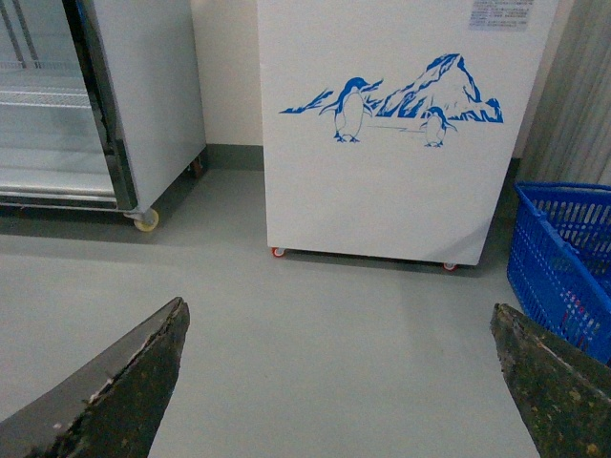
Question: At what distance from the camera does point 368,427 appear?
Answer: 24.7 inches.

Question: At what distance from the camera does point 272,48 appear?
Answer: 27.6 inches.

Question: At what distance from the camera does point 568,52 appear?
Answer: 37.3 inches.

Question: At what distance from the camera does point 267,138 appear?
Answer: 31.3 inches.

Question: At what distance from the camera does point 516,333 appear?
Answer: 3.5 inches.

